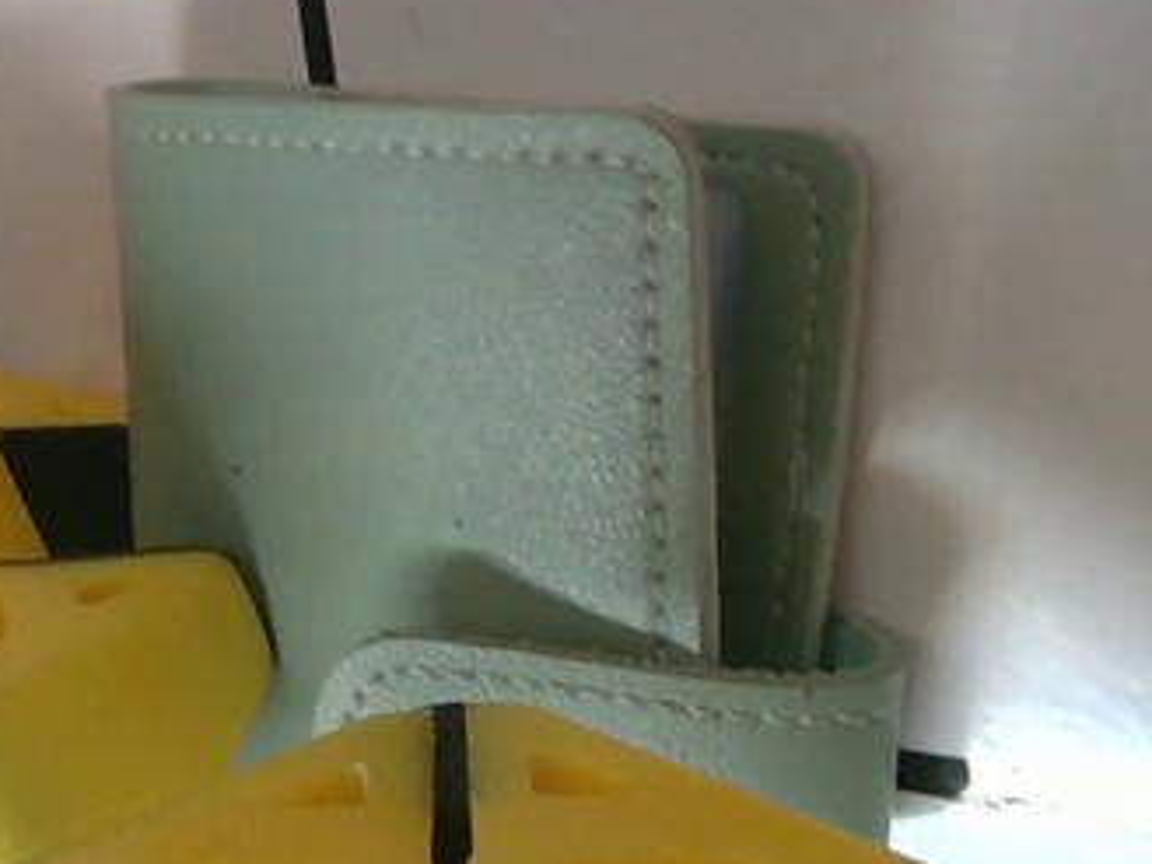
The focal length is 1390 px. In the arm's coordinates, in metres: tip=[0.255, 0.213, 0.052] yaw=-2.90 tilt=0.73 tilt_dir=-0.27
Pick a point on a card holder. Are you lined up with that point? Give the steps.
Card holder: pixel (488, 379)
Where the gripper would land, going straight down: (608, 680)
Offset right in the image ~ -0.011 m
Offset up in the image ~ 0.022 m
Image right, in the arm's axes = (cos(yaw), sin(yaw)) = (cos(-2.90), sin(-2.90)) = (-0.971, -0.239)
Image up, in the arm's axes = (-sin(yaw), cos(yaw)) = (0.239, -0.971)
Move = offset right * image right + offset up * image up = -0.011 * (-0.971, -0.239) + 0.022 * (0.239, -0.971) = (0.016, -0.019) m
New position = tip + move = (0.255, 0.213) + (0.016, -0.019) = (0.271, 0.194) m
Distance to move = sqrt(0.016**2 + (-0.019)**2) = 0.025 m
Lined up (within 0.02 m)? 0.025 >= 0.02, so no
